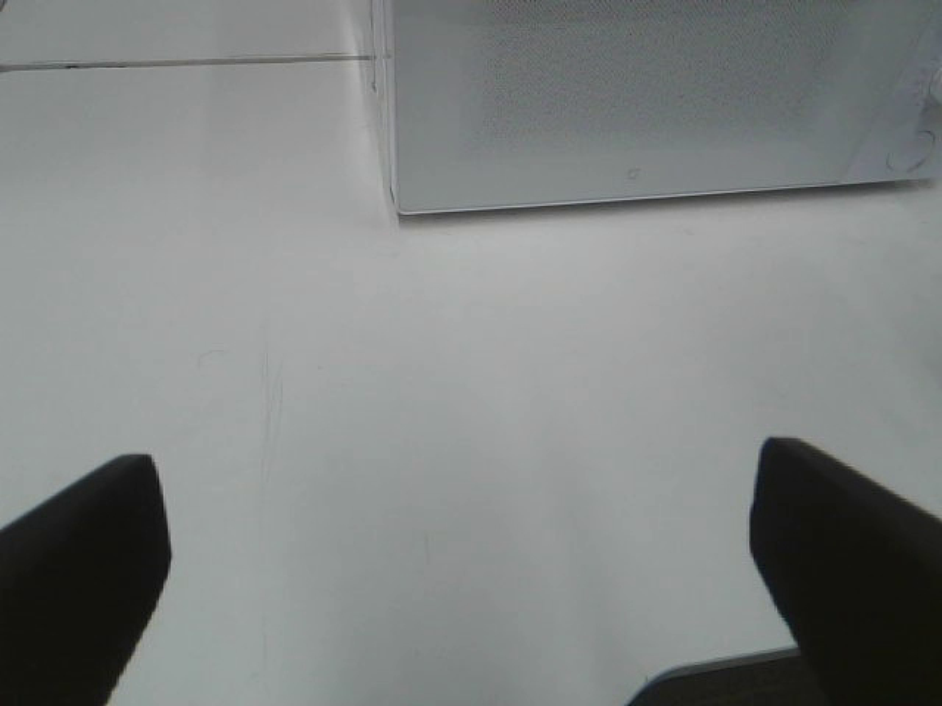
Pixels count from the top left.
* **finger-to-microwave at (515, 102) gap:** 0.381 m
